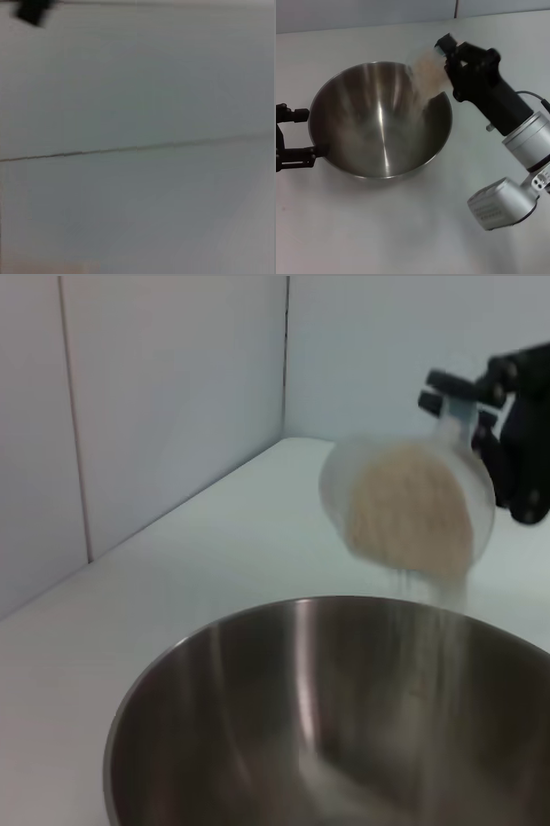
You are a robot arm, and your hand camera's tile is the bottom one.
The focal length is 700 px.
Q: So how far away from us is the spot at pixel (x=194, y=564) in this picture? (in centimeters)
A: 59.8
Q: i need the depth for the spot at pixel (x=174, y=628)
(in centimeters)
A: 51.2
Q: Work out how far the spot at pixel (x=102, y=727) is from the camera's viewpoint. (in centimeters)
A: 41.9
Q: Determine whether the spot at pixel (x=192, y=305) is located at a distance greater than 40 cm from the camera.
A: yes
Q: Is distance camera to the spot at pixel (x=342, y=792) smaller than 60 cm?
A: yes
